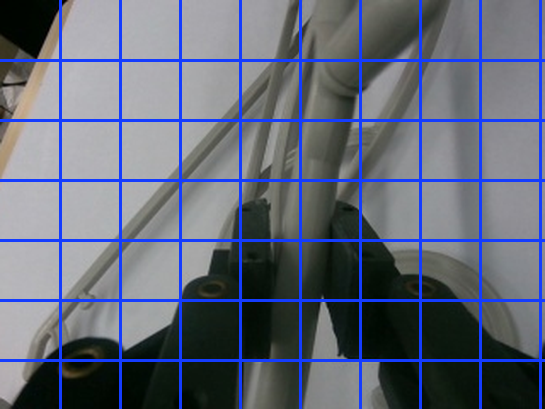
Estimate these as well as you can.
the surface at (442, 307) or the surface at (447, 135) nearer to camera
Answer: the surface at (442, 307)
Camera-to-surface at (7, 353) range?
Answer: 0.264 m
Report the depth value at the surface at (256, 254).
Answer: 0.079 m
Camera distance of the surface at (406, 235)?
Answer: 0.164 m
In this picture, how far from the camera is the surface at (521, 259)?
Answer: 0.140 m
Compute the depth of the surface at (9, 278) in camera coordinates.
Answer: 0.301 m
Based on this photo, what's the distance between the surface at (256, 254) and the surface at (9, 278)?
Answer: 0.314 m
